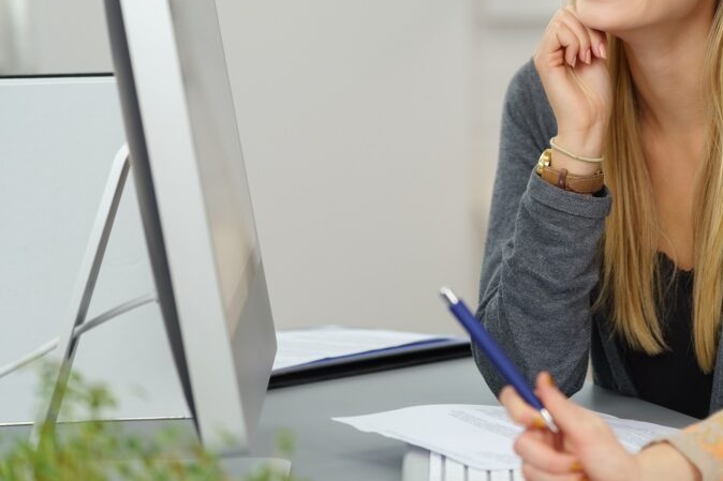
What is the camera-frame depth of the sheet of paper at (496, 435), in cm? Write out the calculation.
Edges: (359, 431), (677, 431)
Actual size across the view ≈ 26.9 cm
Size in pixels = 677 − 359 = 318 px
Focal length ≈ 2990 px
Depth = focal length × actual size / size in pixels = 2990 × 26.9 / 318 = 252.9 cm
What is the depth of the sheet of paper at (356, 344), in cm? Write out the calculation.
Edges: (272, 369), (444, 336)
Actual size across the view ≈ 16.8 cm
Size in pixels = √((444 − 272)² + (369 − 336)²) = 175 px
Depth = focal length × actual size / size in pixels = 2990 × 16.8 / 175 = 287.0 cm
